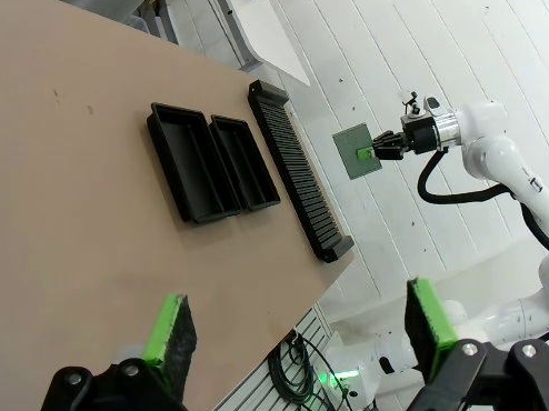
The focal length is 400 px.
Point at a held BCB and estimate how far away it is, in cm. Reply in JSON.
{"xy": [353, 149], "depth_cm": 87.7}
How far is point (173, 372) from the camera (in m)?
0.106
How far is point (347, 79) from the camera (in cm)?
217.2
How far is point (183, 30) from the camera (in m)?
2.525
